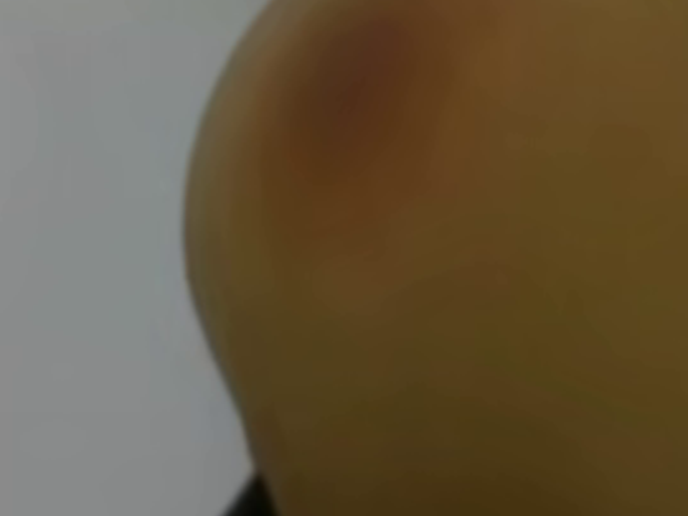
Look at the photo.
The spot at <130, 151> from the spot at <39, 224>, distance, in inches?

0.8

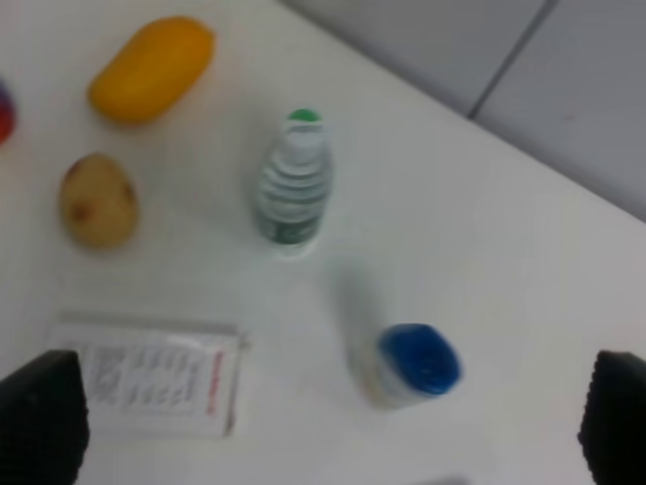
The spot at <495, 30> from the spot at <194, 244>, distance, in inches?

12.4

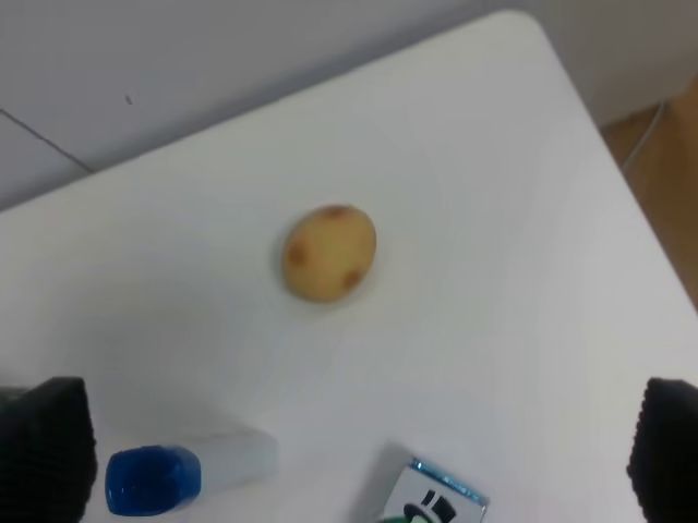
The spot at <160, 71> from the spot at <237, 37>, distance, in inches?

2.4

